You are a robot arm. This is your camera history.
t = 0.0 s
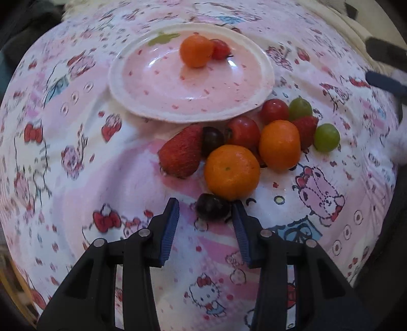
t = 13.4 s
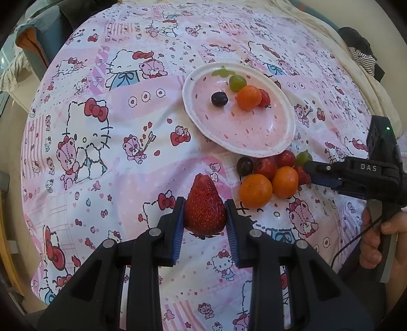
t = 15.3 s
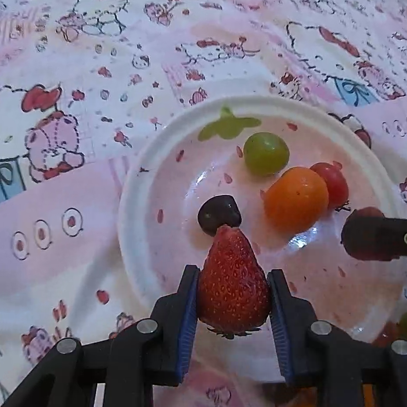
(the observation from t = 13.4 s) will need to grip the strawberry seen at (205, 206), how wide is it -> 2.6 cm
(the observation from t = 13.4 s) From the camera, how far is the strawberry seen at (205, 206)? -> 9.7 cm
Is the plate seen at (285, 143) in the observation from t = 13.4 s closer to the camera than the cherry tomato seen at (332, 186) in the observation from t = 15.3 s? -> no
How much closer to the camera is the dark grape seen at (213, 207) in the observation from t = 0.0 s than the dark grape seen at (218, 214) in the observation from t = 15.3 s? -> 5.7 cm
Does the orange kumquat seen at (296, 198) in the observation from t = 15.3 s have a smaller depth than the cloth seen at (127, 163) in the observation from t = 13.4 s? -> yes
